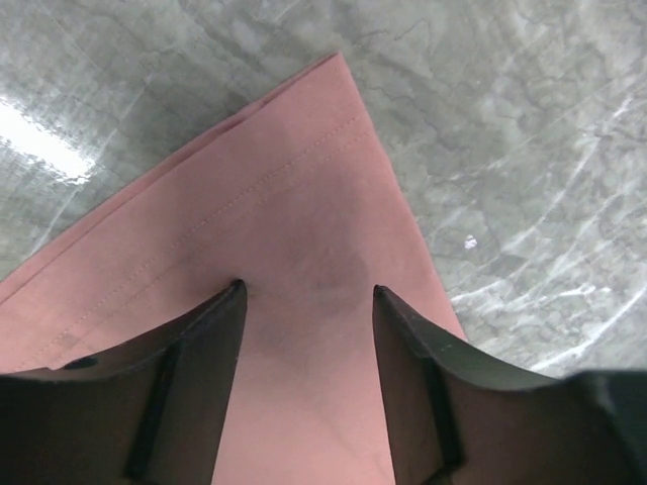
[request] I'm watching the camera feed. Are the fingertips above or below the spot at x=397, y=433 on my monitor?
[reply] above
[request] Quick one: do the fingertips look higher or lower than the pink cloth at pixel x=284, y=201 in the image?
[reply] lower
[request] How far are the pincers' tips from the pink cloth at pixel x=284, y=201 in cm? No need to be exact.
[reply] 4
